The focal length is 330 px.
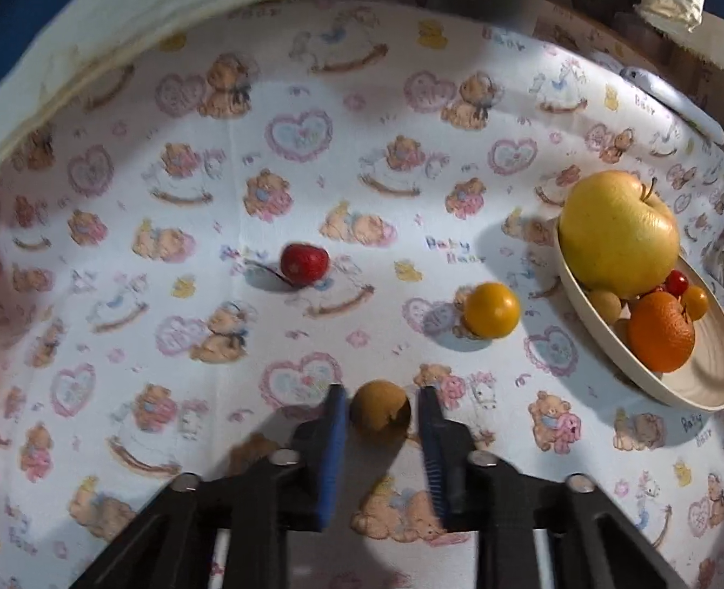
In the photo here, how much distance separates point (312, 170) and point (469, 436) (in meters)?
0.161

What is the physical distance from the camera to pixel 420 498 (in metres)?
0.107

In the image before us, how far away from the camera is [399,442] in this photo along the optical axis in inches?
4.86

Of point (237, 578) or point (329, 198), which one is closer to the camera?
point (237, 578)

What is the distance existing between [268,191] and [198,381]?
0.383 ft

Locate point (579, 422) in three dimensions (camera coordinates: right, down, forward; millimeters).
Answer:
(106, 62, 128)

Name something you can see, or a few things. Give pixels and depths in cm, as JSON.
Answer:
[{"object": "small brown fruit", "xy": [380, 417], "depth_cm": 11.0}]

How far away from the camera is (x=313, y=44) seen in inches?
4.97

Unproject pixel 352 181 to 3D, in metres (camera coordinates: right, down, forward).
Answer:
(-0.006, -0.069, 0.194)

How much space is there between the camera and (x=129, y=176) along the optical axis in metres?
0.153

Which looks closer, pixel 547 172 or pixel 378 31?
pixel 378 31

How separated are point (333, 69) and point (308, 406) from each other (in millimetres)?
160

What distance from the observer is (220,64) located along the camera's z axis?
125mm

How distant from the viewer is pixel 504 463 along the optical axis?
0.230ft

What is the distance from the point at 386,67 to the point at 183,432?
195 millimetres

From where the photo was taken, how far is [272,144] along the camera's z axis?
0.167 metres

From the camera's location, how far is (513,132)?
0.563 ft

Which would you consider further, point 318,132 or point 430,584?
point 318,132
